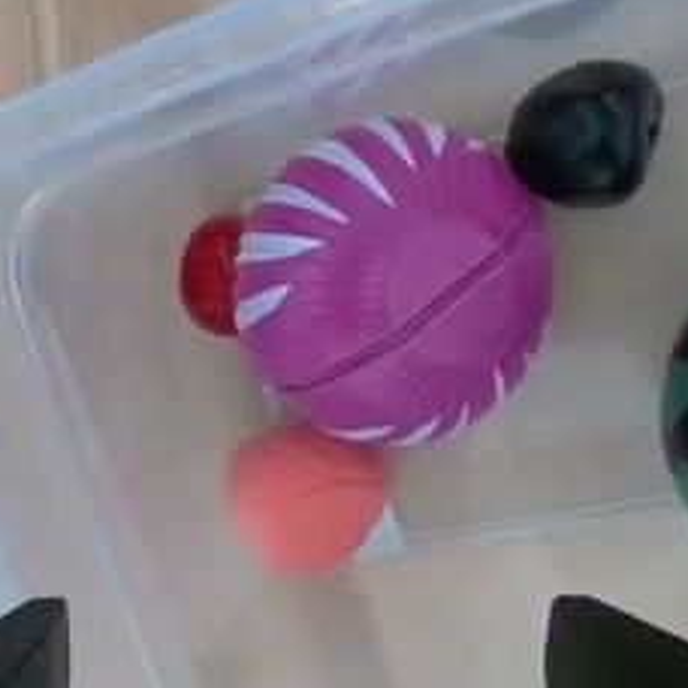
the small dark round fruit at [583, 134] observed depth (centimetres): 15.6
width of the small dark round fruit at [583, 134] (centimetres): 2.3
the purple ball real width (centimetres): 5.3
